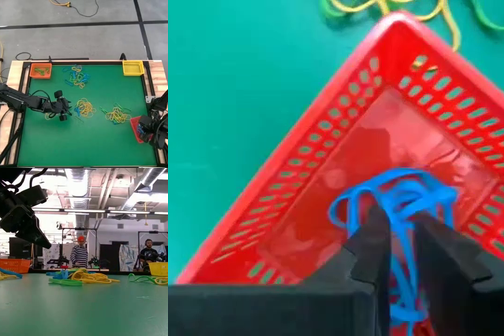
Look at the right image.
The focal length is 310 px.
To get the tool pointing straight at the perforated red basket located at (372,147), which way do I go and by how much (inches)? Left: 0.4 in, up: 0.2 in
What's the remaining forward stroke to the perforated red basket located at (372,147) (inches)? 2.9 in
